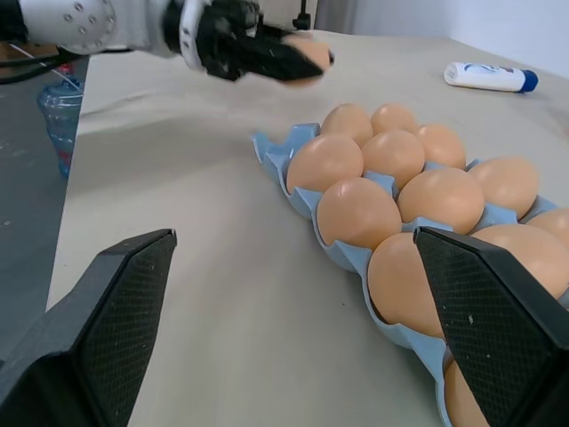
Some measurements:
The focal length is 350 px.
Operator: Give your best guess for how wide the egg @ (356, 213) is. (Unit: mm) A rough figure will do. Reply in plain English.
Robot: I'd estimate 41 millimeters.
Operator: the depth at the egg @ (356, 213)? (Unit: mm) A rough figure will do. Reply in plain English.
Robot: Close to 170 millimeters.
